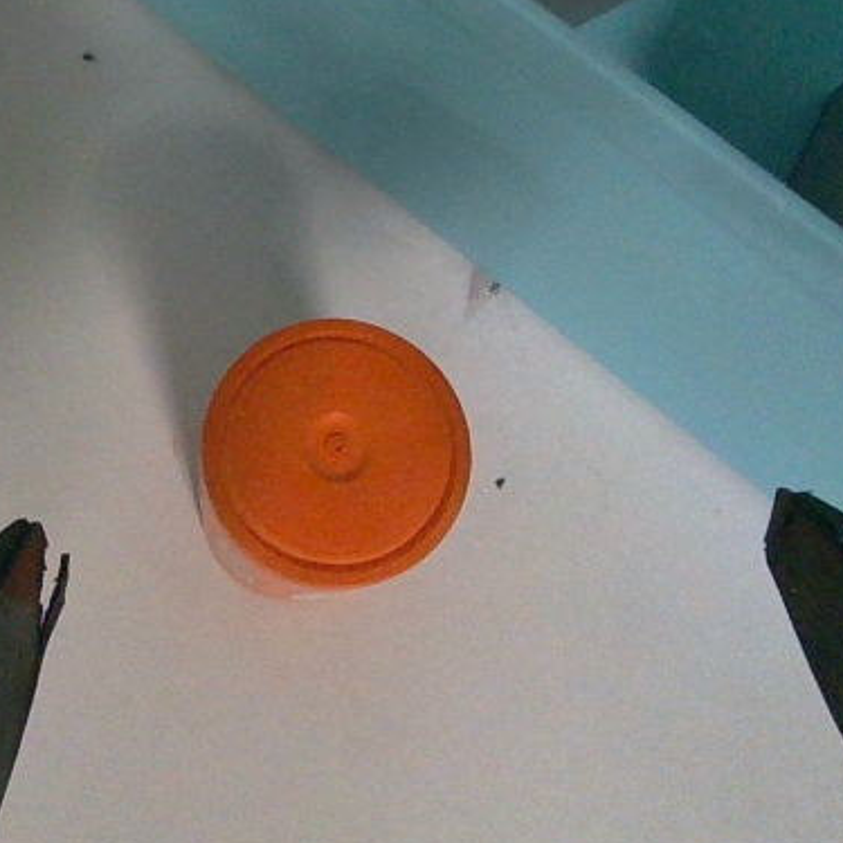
Operator: How far ahead of the fingertips, along the gripper's axis, is the orange cylinder at (333, 455)?
Robot: 4.5 centimeters
